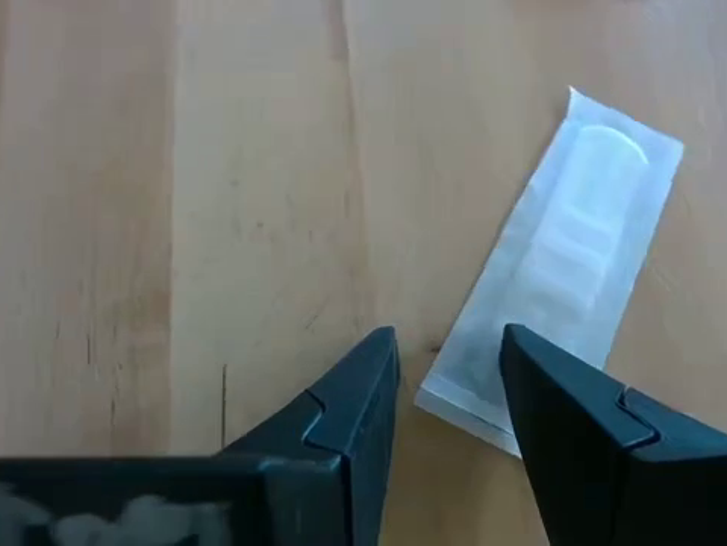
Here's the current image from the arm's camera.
How far is the narrow white strip packet from where the fingertips are? Measure in m. Answer: 0.027m
